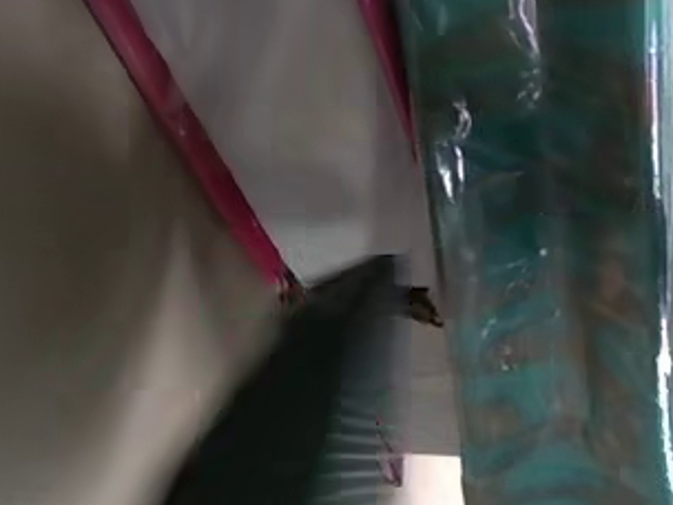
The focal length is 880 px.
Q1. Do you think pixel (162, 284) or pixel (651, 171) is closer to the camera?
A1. Of pixel (162, 284) and pixel (651, 171), the lower depth value goes to pixel (651, 171).

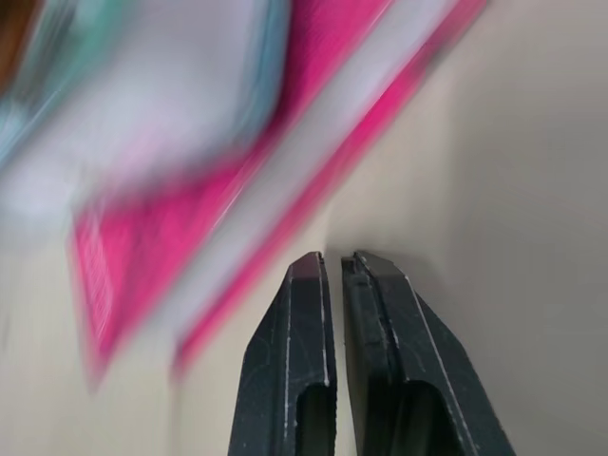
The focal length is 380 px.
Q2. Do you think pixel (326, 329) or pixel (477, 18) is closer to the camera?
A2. Of pixel (326, 329) and pixel (477, 18), the lower depth value goes to pixel (326, 329).

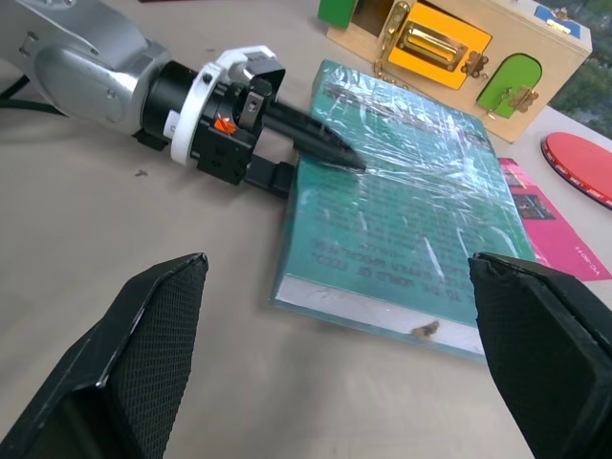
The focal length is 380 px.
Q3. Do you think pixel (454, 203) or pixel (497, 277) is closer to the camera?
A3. Of pixel (454, 203) and pixel (497, 277), the lower depth value goes to pixel (497, 277).

